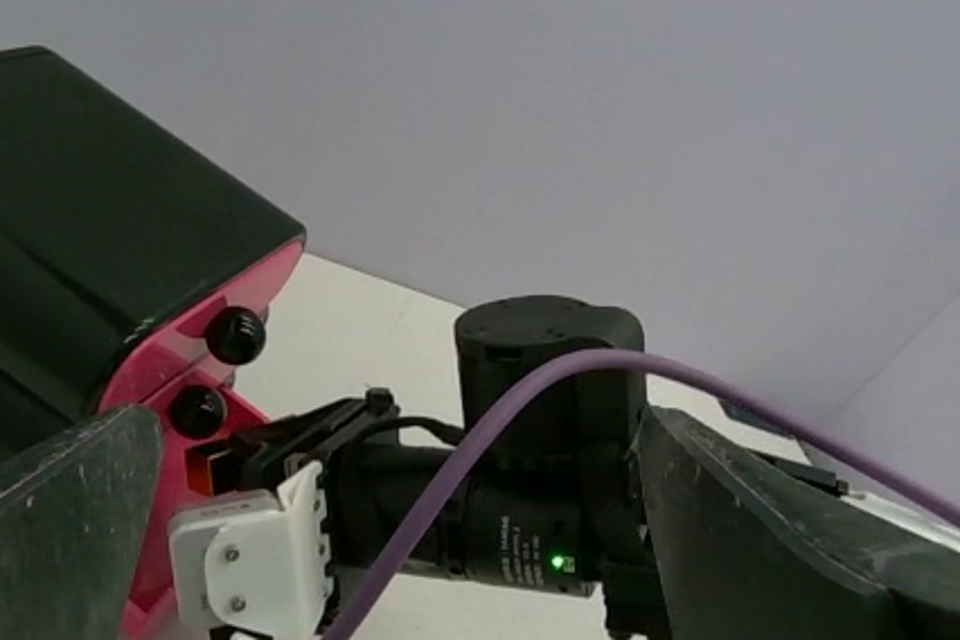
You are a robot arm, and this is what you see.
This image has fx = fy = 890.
- How far is the small round black knob at (x=235, y=334) displaced sideways from the gripper fingers in cm? Roughly is fine.
- It's 9 centimeters to the left.
- Checking: how far is the small round black knob at (x=235, y=334) from my camera right now in cm? Roughly is fine.
- Roughly 44 centimeters from the viewpoint.
